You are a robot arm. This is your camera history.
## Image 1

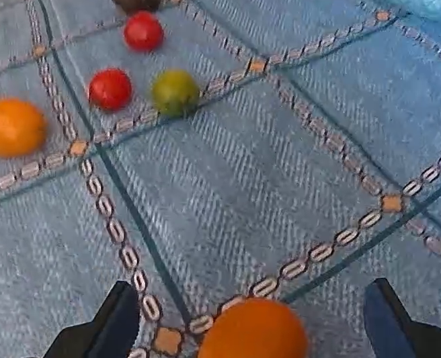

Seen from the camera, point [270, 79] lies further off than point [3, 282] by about 0.082 m.
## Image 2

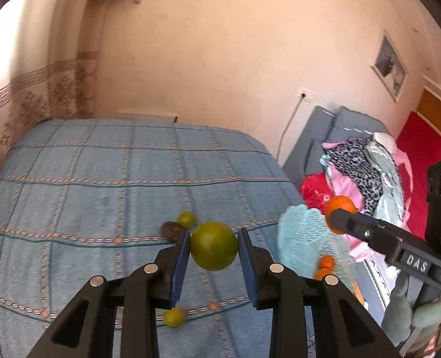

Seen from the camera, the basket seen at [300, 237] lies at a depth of 0.363 m.
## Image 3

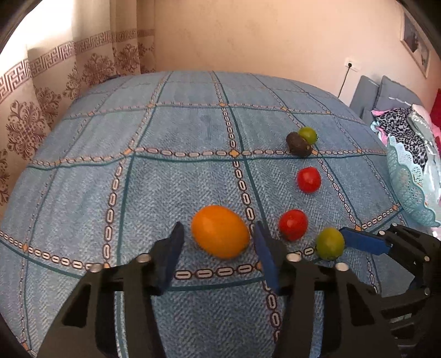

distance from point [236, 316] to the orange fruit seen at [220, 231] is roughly 0.068 m
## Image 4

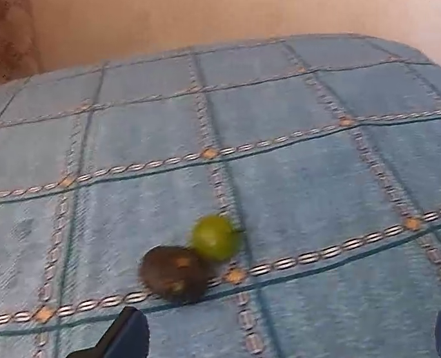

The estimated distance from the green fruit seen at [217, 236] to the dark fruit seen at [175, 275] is 0.037 m.
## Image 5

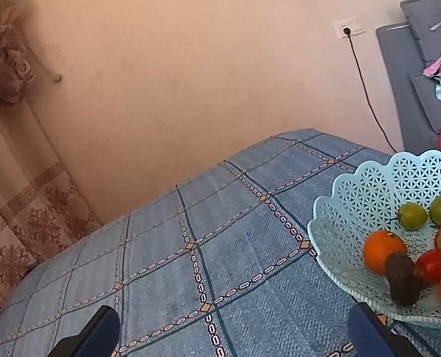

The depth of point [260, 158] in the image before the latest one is 0.325 m.
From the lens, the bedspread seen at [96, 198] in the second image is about 0.289 m away.
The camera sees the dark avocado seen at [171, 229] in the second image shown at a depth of 0.281 m.
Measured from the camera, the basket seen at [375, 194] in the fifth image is 0.263 m away.
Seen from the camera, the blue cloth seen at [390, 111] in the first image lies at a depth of 0.233 m.
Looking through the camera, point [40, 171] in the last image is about 1.075 m away.
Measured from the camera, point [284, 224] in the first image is 0.190 m away.
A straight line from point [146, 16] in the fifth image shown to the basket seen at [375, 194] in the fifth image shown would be 1.202 m long.
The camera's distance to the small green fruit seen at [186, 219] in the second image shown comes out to 0.306 m.
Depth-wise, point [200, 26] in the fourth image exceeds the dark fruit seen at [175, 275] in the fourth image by 0.938 m.
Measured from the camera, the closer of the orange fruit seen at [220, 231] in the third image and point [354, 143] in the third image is the orange fruit seen at [220, 231] in the third image.
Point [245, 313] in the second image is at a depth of 0.226 m.
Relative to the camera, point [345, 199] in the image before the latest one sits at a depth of 0.278 m.
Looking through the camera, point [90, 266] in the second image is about 0.200 m away.
